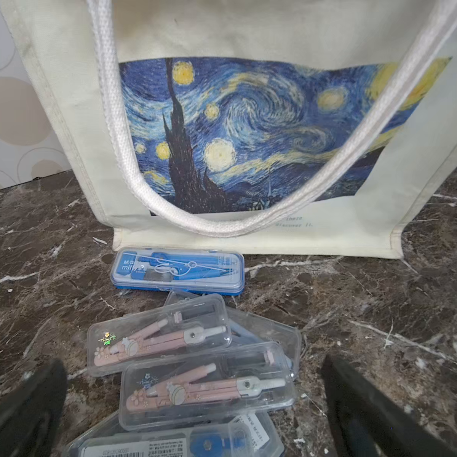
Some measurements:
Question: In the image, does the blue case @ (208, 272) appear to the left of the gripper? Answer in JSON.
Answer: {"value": false}

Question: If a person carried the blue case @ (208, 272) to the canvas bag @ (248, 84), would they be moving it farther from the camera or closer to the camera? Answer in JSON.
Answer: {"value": "closer"}

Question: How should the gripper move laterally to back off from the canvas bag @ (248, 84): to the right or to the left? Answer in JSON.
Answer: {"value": "left"}

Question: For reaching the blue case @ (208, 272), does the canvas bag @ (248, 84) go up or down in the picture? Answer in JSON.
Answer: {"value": "down"}

